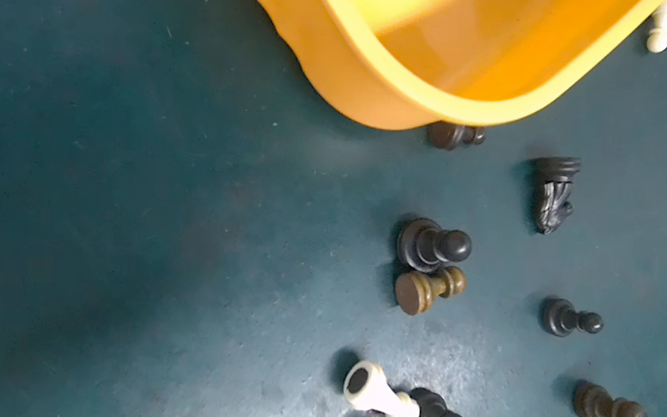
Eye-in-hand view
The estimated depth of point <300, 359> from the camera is 0.19 m.
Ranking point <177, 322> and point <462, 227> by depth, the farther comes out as point <462, 227>.
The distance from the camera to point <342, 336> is 0.19 m.
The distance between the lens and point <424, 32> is 0.21 m.
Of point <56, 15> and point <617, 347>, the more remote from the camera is point <617, 347>.
